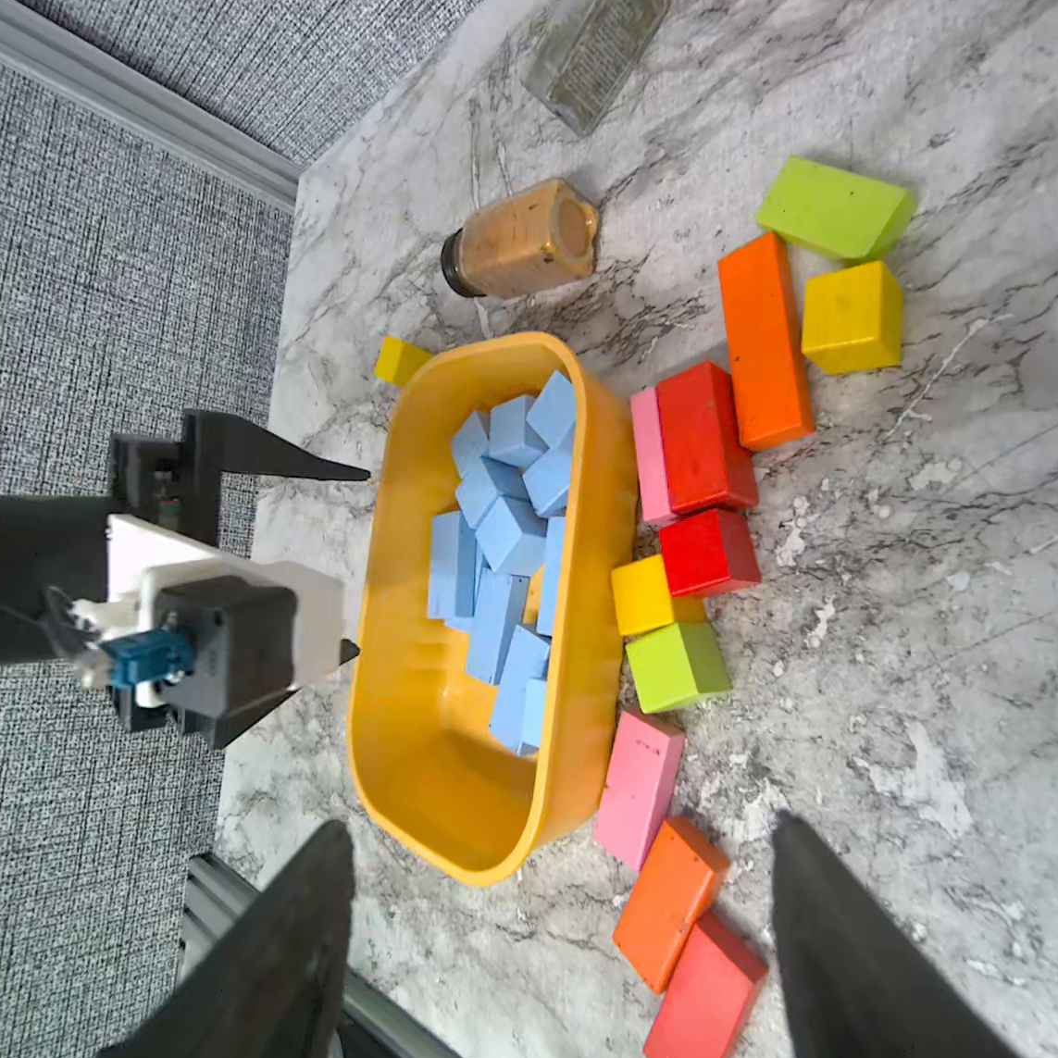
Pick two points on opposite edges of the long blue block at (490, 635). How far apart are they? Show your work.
Actual span ≈ 6.3 cm
Edge pixels: (478, 680), (508, 575)
Span in the image = √((508 - 478)² + (680 - 575)²) = 109 px
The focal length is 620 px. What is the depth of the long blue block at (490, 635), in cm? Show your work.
Depth = focal length × actual span / span in the image = 620 × 6.3 / 109 = 35.8 cm
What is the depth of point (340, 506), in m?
0.57
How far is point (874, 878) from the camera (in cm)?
23.3
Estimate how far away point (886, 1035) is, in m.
0.07
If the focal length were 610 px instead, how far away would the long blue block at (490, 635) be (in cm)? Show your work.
Depth = focal length × actual span / span in the image = 610 × 6.3 / 109 = 35.3 cm
